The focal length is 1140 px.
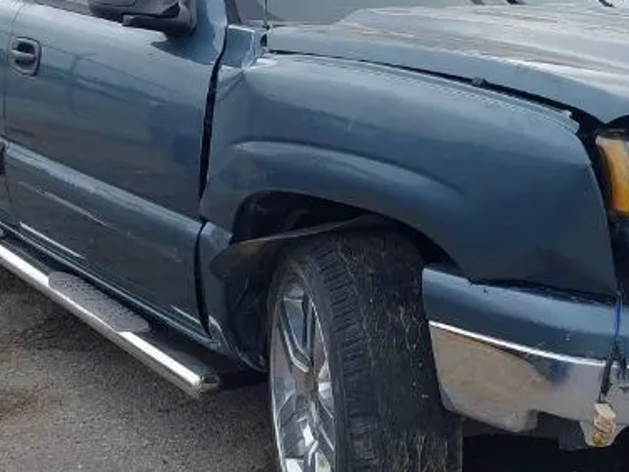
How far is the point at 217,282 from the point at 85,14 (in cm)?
113

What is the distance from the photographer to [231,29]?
120 inches

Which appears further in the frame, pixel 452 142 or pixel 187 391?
pixel 187 391

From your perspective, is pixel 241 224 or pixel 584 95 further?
pixel 241 224

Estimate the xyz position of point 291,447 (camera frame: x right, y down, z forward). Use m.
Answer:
(-0.06, 0.55, 3.03)

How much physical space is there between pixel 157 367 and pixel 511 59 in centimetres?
142

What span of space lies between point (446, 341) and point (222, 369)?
115 centimetres

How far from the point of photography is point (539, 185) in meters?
2.20

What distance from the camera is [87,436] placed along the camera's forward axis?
3722 millimetres

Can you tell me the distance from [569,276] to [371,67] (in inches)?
28.8

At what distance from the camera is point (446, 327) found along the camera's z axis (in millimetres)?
2357

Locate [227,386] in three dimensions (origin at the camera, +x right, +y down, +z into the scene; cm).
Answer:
(-24, 42, 325)

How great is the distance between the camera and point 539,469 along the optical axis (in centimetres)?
338

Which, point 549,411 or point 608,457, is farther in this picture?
point 608,457

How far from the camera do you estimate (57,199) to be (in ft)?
12.6

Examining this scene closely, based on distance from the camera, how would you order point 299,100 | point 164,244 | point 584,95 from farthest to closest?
point 164,244, point 299,100, point 584,95

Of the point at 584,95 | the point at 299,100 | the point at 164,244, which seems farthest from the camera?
the point at 164,244

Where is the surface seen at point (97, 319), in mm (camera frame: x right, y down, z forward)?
(-649, 250, 3576)

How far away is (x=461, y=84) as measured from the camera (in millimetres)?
2431

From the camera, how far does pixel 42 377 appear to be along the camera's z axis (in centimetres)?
419

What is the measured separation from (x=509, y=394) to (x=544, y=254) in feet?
0.96

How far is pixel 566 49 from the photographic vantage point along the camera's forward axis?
8.39ft

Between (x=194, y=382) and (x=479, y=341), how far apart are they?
1.05 m
